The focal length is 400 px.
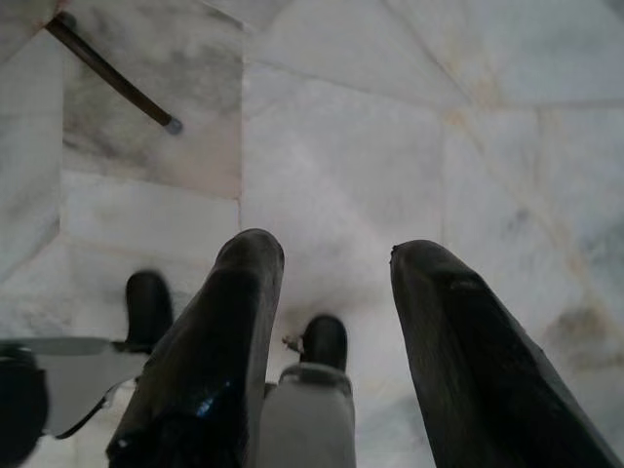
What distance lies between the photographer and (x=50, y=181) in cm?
66.4

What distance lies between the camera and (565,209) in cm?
62.6

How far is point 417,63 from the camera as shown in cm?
63.3

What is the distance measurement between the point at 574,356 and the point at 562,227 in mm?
208

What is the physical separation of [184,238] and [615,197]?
2.279 ft

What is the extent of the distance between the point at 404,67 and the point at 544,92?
226 mm

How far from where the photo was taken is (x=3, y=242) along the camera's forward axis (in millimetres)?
671

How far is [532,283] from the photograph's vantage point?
631 millimetres

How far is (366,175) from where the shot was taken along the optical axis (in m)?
0.64

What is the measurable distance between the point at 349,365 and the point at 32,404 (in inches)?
17.09

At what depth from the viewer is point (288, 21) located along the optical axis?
0.64 m

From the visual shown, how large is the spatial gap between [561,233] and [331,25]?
498mm

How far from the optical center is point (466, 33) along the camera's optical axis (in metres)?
0.63

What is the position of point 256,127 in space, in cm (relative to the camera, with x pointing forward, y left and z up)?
(64.6, 9.0, 16.8)

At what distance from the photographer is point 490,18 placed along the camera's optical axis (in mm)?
625

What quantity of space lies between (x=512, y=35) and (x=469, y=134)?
0.556 feet

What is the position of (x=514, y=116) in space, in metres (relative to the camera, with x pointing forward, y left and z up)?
(0.627, -0.323, 0.182)

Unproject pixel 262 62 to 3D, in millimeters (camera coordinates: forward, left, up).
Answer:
(643, 80, 273)
